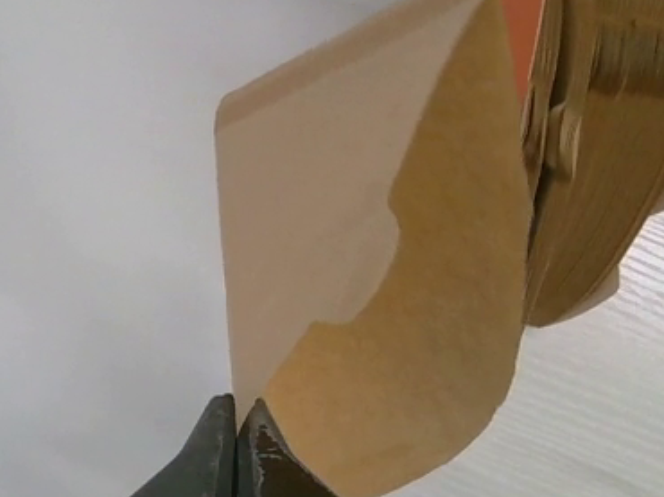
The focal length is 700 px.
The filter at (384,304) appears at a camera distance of 14.5 cm.
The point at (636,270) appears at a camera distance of 32.5 cm.
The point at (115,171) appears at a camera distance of 34.1 cm.
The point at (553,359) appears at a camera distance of 32.1 cm.
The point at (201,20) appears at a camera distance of 34.9 cm.
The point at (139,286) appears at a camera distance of 33.3 cm.
